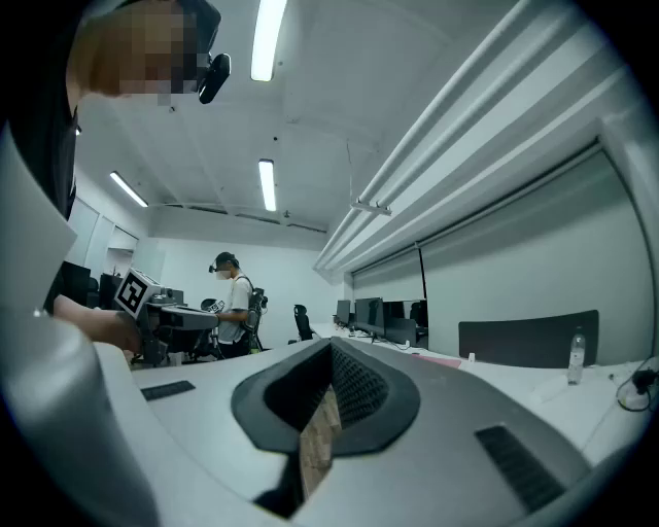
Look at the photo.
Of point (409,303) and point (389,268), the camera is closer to point (409,303).
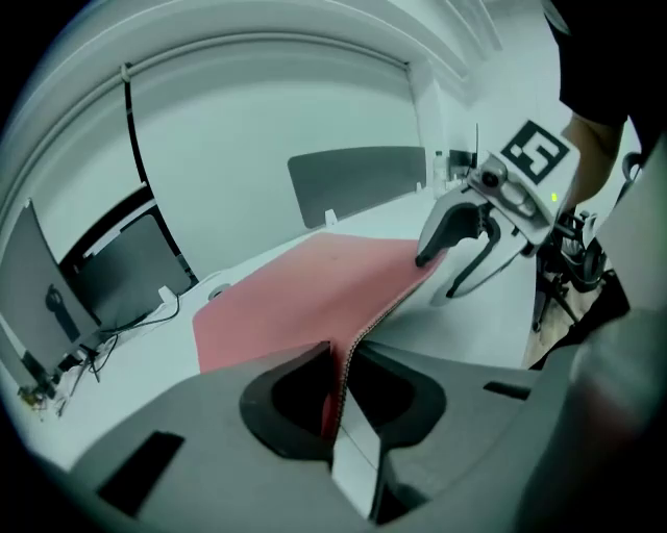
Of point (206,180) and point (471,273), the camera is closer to point (471,273).
